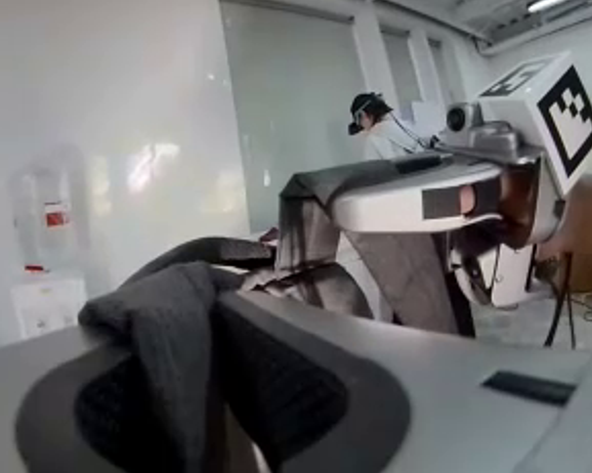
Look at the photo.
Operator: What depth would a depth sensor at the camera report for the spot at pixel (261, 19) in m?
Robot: 1.97
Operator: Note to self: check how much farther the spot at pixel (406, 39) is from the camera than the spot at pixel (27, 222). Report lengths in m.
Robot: 2.30
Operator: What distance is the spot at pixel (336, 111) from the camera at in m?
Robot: 2.49
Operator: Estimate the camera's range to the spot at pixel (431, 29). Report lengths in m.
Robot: 3.31
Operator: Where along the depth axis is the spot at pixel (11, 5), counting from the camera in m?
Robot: 0.82
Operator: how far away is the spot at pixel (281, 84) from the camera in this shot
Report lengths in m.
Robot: 2.11
